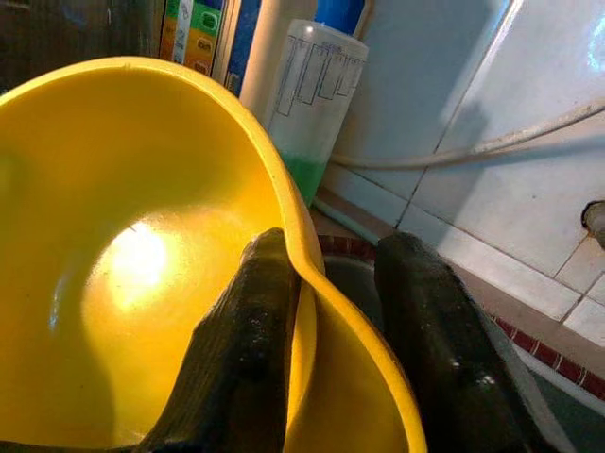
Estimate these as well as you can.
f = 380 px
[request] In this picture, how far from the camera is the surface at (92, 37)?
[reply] 336 mm
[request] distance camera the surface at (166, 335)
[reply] 132 mm
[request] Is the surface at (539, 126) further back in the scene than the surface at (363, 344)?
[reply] Yes
